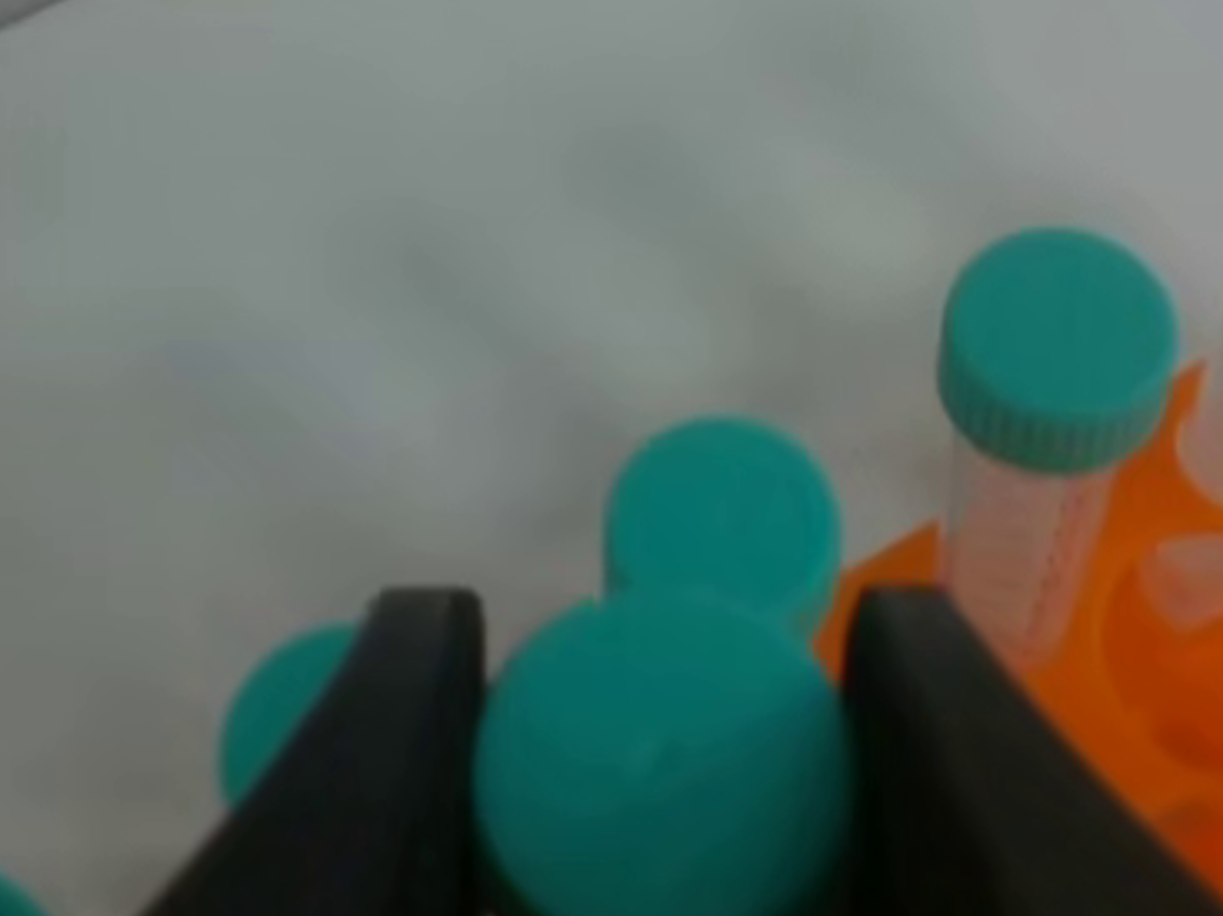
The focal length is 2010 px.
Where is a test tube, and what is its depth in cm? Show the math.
Pixel: (664, 757)
Endpoints: (478, 811), (851, 811)
Size in pixels = 851 − 478 = 373 px
True size ≈ 1.9 cm
Depth = focal length × true size ÷ size in pixels = 2010 × 1.9 ÷ 373 = 10.2 cm
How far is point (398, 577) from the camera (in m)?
0.301
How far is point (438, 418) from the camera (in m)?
0.314
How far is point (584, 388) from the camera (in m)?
0.316
